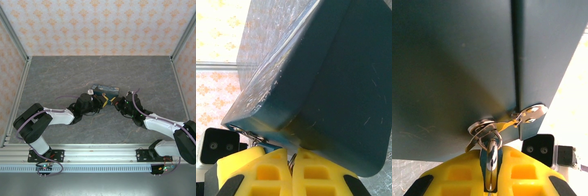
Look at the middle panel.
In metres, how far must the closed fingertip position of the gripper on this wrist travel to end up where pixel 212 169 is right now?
0.079

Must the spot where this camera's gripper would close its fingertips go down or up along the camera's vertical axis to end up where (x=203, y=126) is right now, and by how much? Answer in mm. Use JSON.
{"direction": "down", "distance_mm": 90}

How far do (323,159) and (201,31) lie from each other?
0.690 metres

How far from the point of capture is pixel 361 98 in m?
0.091

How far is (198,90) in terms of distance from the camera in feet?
2.394

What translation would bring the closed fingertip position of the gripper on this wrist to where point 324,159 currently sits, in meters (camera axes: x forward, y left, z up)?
(-0.018, -0.015, 0.005)

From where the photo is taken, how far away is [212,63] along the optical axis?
0.772 m

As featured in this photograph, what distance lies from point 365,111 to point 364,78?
0.063 ft

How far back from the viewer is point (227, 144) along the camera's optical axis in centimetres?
19.1

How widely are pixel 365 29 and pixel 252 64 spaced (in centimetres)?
48.1

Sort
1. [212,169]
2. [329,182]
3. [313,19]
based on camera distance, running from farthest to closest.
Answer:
[212,169] → [313,19] → [329,182]

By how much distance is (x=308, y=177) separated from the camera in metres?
0.073

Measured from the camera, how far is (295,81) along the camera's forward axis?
0.071 metres

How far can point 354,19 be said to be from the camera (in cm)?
9.5

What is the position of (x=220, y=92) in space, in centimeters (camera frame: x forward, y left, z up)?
(76.9, 35.6, 2.9)

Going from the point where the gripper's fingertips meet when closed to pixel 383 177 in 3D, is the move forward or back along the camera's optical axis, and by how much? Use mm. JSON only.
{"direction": "forward", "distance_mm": 68}

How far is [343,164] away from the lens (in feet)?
0.300

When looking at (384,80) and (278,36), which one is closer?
(384,80)

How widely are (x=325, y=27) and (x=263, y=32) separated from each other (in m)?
0.380

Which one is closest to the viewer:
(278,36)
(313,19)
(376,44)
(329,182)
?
(329,182)

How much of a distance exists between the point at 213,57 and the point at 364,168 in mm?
811

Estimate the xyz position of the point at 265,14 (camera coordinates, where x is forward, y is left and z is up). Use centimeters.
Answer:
(40.5, 7.4, 21.5)

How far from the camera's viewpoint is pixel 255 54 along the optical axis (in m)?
0.497

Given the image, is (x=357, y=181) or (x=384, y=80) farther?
(x=384, y=80)

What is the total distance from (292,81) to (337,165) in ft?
0.140

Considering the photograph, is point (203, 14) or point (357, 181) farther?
point (203, 14)

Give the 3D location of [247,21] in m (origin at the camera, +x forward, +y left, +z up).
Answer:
(0.548, 0.160, 0.268)
